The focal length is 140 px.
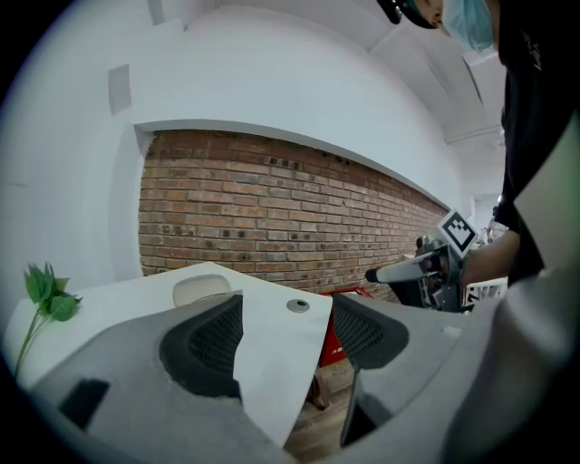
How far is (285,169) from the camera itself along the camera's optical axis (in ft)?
2.407

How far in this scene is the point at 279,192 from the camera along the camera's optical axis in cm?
73.4

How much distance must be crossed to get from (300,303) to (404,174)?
124.9 cm

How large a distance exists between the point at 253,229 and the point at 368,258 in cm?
88.7

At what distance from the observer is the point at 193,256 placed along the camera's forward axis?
2.004ft

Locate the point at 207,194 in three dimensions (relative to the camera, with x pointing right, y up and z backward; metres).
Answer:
(-0.422, 0.183, -0.615)

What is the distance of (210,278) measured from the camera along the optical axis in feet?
1.171

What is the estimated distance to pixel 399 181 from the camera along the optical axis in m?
1.085

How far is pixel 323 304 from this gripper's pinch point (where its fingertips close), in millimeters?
335

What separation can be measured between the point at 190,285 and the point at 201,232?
1.314 feet

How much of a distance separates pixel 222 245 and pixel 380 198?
118.6 centimetres

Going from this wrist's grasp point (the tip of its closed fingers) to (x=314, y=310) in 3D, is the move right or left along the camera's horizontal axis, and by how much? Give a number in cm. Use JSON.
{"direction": "right", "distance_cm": 5.6}

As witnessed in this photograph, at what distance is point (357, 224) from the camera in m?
0.925

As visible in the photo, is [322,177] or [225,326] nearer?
[225,326]

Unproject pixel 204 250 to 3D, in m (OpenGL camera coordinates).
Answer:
(-0.442, -0.102, -0.628)

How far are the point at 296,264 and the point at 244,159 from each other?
660 mm

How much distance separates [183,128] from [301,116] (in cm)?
61.0

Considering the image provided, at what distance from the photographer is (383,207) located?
101.4 cm

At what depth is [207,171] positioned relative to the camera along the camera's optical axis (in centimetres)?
60.6

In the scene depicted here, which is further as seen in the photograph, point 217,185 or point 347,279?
point 347,279

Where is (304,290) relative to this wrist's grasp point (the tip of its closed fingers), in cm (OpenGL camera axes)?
(8.1, -32.7, -71.5)

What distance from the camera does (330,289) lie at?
0.888m

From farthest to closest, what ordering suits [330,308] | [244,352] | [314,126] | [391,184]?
[391,184]
[314,126]
[330,308]
[244,352]

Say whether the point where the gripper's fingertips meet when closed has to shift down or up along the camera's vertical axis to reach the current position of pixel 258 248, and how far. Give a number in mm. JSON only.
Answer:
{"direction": "down", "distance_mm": 43}

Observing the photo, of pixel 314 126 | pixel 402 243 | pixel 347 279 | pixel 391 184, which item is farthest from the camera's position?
pixel 402 243

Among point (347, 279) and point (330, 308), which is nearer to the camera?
point (330, 308)

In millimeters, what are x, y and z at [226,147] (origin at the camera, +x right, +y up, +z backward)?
(-344, 445, -622)
